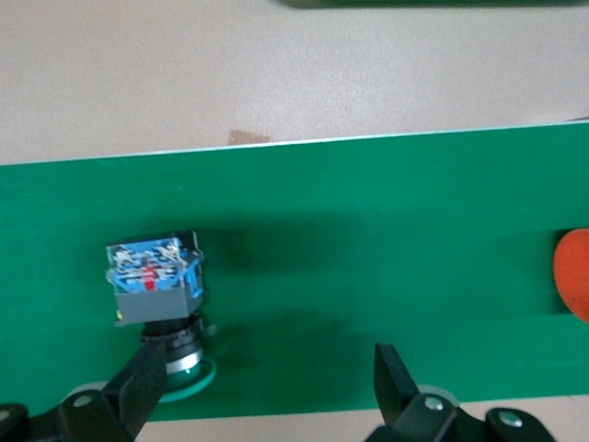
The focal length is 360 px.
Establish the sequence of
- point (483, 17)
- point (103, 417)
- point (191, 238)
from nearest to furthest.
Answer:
1. point (103, 417)
2. point (191, 238)
3. point (483, 17)

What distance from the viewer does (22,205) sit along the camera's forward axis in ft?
0.586

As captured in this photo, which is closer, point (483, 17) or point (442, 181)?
point (442, 181)

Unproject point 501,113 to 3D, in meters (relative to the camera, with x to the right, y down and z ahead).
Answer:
(0.139, -0.074, 0.241)

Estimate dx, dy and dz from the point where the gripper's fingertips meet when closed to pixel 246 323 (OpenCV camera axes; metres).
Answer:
(-0.016, -0.006, 0.024)

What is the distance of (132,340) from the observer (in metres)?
0.190

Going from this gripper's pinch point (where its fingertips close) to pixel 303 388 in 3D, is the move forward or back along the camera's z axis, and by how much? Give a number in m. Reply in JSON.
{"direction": "forward", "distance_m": 0.029}

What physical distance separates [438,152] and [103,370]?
8.28 inches

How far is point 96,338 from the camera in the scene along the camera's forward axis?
7.45 inches

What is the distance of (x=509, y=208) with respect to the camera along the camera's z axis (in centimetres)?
17.9

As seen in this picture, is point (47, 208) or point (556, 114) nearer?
point (47, 208)

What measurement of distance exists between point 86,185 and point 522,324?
0.238m

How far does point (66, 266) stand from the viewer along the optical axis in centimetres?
18.4

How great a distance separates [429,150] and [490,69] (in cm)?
11.1

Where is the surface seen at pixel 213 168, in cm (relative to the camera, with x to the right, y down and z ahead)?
(-4.2, -2.7, 17.7)

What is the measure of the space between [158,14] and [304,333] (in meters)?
0.224

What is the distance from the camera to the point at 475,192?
17.9 cm

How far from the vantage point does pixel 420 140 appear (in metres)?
0.175

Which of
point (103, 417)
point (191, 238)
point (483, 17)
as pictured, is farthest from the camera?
point (483, 17)

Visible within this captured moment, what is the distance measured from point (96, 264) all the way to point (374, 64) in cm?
20.8

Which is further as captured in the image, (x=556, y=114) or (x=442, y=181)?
(x=556, y=114)

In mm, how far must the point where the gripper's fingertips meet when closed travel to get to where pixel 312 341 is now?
32

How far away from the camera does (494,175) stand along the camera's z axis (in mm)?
177

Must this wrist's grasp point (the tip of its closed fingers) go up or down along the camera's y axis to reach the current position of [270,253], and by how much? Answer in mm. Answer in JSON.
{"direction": "up", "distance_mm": 44}

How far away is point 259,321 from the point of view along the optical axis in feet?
0.617

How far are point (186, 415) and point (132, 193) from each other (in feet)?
0.406

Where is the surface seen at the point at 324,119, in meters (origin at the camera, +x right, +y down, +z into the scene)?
(0.019, -0.070, 0.243)
